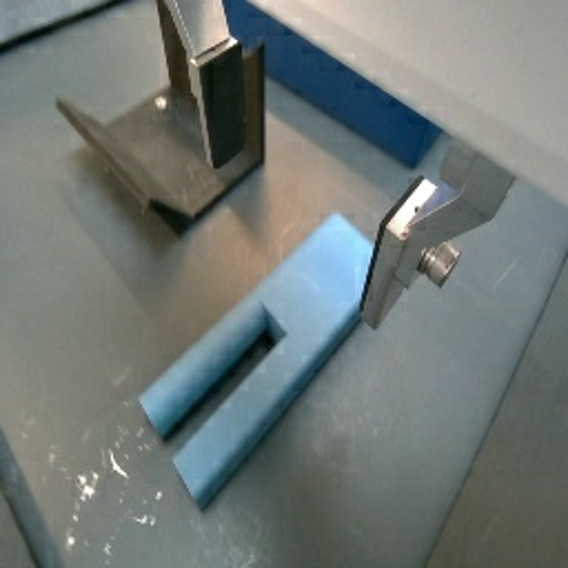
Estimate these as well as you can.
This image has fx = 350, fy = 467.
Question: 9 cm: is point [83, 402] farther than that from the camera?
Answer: Yes

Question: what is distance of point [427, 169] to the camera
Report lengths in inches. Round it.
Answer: 11 in

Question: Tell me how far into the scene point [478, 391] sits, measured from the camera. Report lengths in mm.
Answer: 199 mm

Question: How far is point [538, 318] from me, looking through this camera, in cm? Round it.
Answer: 22 cm

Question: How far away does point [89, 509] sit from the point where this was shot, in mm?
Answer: 166 mm

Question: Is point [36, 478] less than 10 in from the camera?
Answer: Yes

